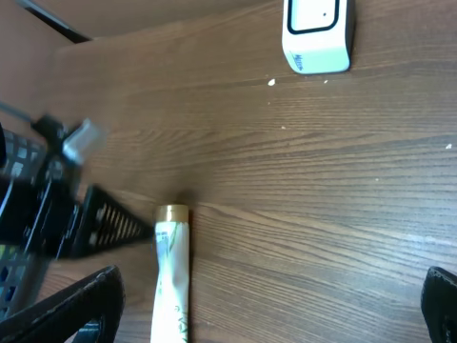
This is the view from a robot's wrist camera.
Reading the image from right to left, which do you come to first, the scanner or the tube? the scanner
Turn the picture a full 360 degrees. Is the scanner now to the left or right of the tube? right
